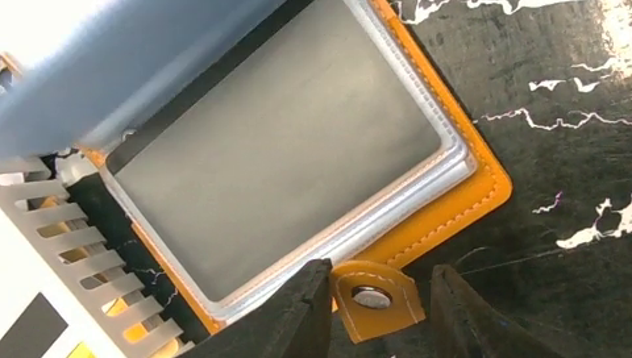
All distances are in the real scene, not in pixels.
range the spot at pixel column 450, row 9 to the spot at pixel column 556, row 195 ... 6 centimeters
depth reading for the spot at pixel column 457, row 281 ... 12 centimeters
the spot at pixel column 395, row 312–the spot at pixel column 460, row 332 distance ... 6 centimeters
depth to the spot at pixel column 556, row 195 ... 15 centimeters
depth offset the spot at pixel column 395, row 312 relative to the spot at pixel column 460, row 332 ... 6 centimeters
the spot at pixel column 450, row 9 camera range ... 15 centimeters
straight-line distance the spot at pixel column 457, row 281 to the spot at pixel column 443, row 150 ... 4 centimeters
